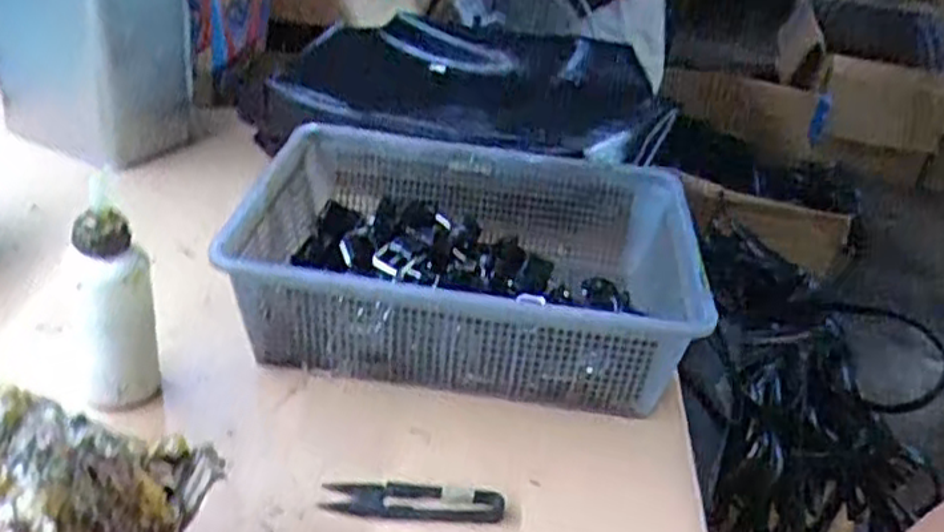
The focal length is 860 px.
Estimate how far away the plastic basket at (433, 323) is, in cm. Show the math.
Edges: (211, 242), (717, 307)
Actual span ≈ 37.1 cm
Span in the image = √((717 − 211)² + (307 − 242)²) = 510 px
Depth = focal length × actual span ÷ span in the image = 860 × 37.1 ÷ 510 = 62.6 cm
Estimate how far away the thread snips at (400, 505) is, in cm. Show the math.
Edges: (319, 503), (505, 511)
Actual span ≈ 10.3 cm
Span in the image = √((505 − 319)² + (511 − 503)²) = 186 px
Depth = focal length × actual span ÷ span in the image = 860 × 10.3 ÷ 186 = 47.6 cm
